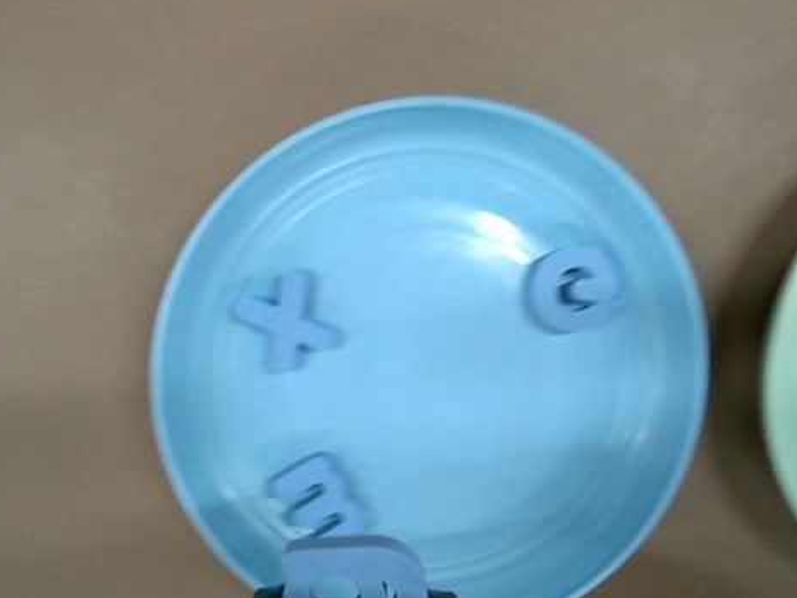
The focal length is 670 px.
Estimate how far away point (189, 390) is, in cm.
23.8
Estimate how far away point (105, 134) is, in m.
0.24
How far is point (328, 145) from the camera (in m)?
0.22
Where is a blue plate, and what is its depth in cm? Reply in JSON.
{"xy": [516, 447], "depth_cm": 26.5}
